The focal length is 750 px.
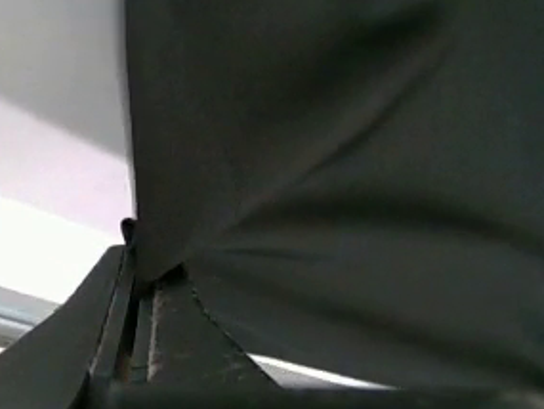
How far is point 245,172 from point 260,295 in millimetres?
72

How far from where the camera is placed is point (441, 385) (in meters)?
0.426

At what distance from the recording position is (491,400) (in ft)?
0.119

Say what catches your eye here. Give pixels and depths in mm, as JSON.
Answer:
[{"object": "cloth", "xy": [432, 58], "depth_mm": 307}]

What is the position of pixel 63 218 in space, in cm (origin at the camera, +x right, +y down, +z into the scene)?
(-8.5, 0.6, 29.7)

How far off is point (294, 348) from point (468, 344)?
109mm

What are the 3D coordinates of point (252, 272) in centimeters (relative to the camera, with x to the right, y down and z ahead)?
(-0.9, 2.9, 32.9)

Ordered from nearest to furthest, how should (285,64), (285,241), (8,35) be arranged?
1. (8,35)
2. (285,64)
3. (285,241)

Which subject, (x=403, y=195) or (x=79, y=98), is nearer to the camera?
(x=79, y=98)

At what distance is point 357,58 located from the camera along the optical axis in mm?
291

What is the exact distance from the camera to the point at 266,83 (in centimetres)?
28.0

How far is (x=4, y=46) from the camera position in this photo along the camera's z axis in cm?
24.4

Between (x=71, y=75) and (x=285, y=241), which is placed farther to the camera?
(x=285, y=241)

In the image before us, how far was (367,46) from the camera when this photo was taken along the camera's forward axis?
29.1cm

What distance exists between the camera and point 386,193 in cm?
33.7

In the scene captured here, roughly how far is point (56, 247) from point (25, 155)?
0.159 feet

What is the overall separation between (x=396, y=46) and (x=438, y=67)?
0.99 inches

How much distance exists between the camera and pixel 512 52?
32.5 cm
